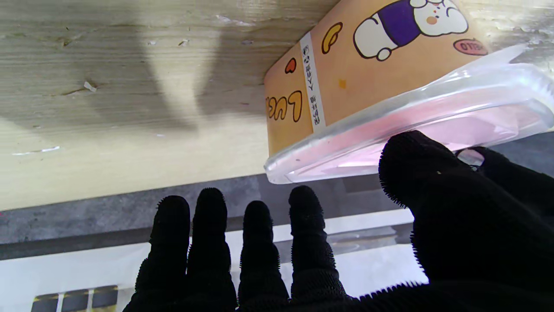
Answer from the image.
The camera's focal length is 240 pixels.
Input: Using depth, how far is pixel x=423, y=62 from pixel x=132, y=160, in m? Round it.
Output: It's about 0.26 metres.
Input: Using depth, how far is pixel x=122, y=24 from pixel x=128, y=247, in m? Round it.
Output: It's about 0.38 metres.
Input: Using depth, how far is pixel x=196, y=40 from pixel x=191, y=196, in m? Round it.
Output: It's about 0.35 metres.
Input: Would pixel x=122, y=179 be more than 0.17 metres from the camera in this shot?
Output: yes
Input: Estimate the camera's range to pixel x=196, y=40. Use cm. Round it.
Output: Around 10 centimetres.
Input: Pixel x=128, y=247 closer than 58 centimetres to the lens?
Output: yes
